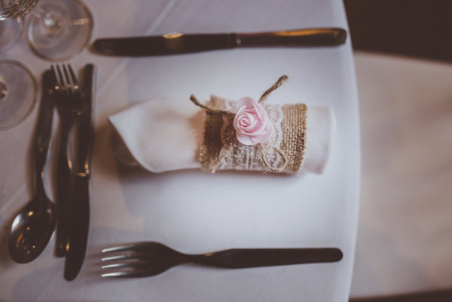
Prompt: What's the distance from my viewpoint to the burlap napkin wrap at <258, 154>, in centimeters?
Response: I'd say 29 cm.

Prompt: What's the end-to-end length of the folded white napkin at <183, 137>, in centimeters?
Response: My estimate is 18 cm.

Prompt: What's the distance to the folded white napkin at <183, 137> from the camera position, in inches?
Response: It's about 12 in away.

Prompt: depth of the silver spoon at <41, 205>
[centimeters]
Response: Looks like 32 cm.

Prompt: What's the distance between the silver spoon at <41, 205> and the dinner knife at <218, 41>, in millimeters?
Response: About 210 mm, straight-line.

